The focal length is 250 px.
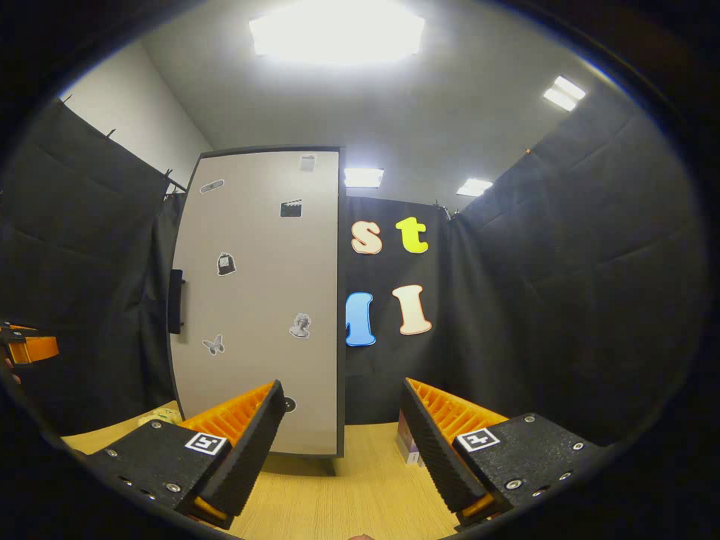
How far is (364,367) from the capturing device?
1027mm

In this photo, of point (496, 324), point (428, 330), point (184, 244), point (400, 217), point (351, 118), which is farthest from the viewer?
point (351, 118)

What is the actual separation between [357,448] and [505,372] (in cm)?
64.7

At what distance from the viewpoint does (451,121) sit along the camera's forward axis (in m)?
1.780

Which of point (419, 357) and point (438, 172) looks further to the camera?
point (438, 172)

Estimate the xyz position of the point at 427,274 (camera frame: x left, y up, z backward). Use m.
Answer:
(-0.374, -0.024, -1.282)

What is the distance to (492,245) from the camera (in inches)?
39.97

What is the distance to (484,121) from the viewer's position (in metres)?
1.661

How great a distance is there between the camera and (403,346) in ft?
3.554

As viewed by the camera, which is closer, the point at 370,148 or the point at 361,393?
the point at 361,393

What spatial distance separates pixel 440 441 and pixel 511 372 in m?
0.931

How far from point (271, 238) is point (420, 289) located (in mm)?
970

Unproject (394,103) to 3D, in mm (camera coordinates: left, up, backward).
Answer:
(-349, 1709, -1653)

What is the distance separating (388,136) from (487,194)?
1.646m

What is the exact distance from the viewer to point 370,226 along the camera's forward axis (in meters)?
1.380

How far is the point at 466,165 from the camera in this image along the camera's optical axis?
251.8cm

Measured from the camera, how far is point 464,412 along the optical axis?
0.092m

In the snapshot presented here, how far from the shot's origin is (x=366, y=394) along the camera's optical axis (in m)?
0.968

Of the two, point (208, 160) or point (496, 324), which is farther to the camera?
point (496, 324)

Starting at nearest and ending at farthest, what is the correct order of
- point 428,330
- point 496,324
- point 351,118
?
point 496,324 → point 428,330 → point 351,118

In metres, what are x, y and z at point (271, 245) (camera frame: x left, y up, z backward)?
(0.156, 0.050, -0.405)

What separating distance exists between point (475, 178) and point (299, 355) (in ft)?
10.943

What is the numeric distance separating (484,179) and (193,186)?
337.2 cm
